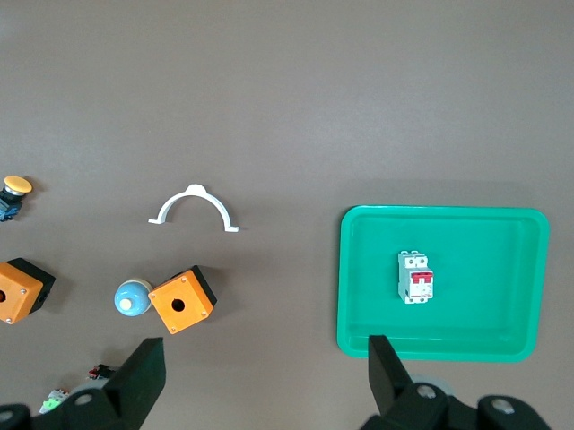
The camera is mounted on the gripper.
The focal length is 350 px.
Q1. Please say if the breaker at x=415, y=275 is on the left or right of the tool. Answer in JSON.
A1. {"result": "right"}

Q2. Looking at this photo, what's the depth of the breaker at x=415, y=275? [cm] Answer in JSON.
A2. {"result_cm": 52.3}

